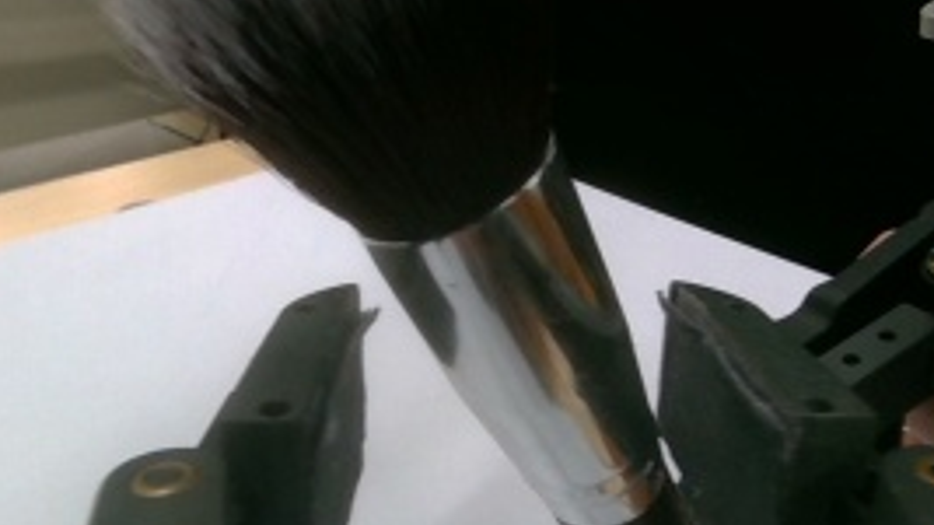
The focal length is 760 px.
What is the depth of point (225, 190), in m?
0.48
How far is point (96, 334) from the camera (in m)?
0.34
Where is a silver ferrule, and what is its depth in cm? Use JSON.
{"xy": [505, 292], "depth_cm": 7.1}
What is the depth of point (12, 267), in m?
0.37
